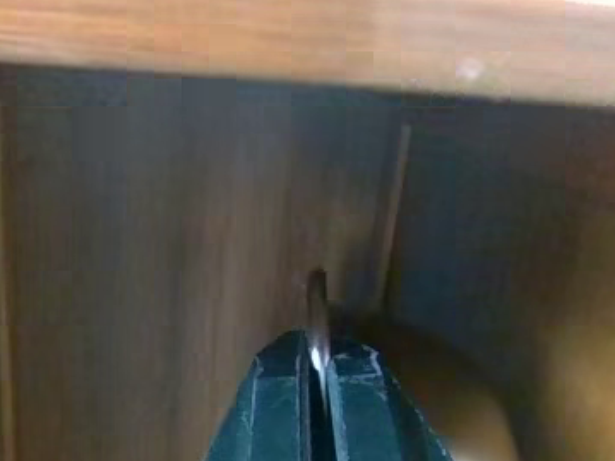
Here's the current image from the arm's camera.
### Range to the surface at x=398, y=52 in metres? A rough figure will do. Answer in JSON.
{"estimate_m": 0.07}

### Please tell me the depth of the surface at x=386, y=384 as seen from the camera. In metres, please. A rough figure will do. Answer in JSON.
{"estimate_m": 0.09}

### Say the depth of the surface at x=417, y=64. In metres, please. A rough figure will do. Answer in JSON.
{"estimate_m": 0.07}

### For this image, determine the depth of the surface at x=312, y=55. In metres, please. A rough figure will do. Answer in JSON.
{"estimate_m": 0.07}

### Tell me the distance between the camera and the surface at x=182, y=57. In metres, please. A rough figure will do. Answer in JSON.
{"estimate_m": 0.07}

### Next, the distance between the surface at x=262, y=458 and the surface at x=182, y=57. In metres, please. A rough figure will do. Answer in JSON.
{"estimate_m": 0.05}

